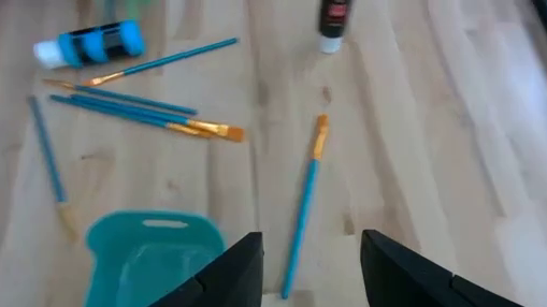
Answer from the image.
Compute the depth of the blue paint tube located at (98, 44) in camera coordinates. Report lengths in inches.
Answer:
13.8 inches
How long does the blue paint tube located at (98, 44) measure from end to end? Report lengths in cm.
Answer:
10.4 centimetres
